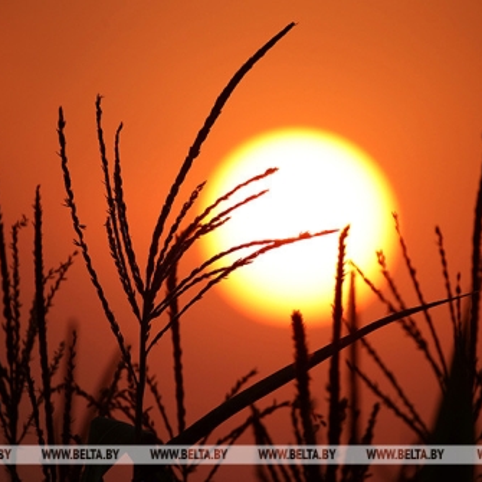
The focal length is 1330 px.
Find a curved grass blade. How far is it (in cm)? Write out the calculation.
Position in the image: (284, 379)
Opposite edges: (169, 442), (465, 295)
Apparent span = √((465 - 169)² + (442 - 295)²) = 330 px
Physical span ≈ 29.0 cm
Depth = focal length · physical span / apparent span = 1330 · 29.0 / 330 = 116.9 cm
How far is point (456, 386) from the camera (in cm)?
107.8
